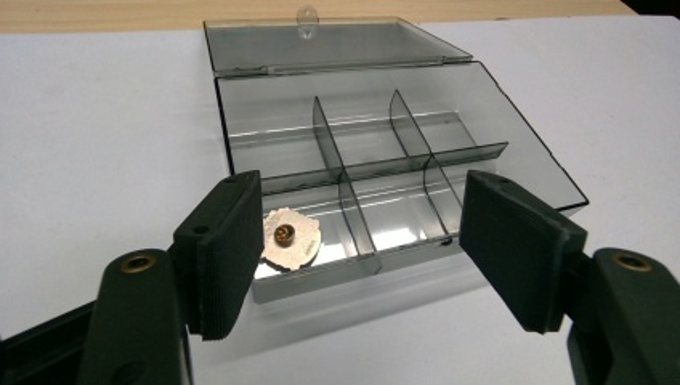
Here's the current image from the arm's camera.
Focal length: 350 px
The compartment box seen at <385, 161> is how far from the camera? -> about 20.7 cm
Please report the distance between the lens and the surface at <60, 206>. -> about 18.3 cm
